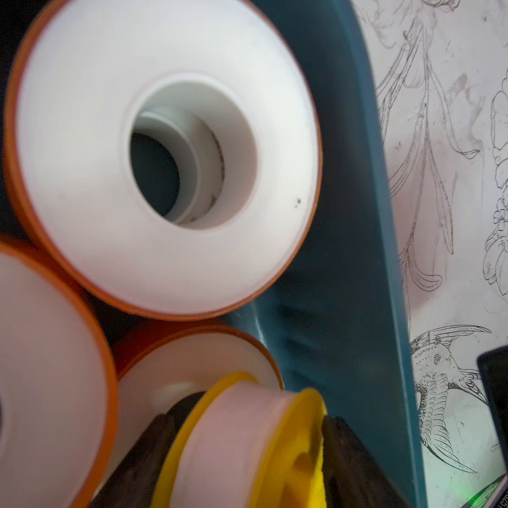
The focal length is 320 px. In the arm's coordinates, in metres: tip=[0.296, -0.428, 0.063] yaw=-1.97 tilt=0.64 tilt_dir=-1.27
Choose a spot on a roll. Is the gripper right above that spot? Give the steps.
Roll: pixel (165, 61)
Spot straight below the gripper: (252, 434)
Gap right in the image ≈ -0.026 m
Gap up in the image ≈ 0.092 m
Image right, in the arm's axes = (cos(yaw), sin(yaw)) = (cos(-1.97), sin(-1.97)) = (-0.389, -0.921)
Image up, in the arm's axes = (-sin(yaw), cos(yaw)) = (0.921, -0.389)
Move = gap right × image right + gap up × image up = -0.026 × (-0.389, -0.921) + 0.092 × (0.921, -0.389) = (0.095, -0.012) m
Goal = tip + move = (0.296, -0.428) + (0.095, -0.012) = (0.391, -0.440) m
Length of the move = √(0.095² + (-0.012)²) = 0.096 m
Lined up (within 0.02 m)? 0.096 ≥ 0.02, so no
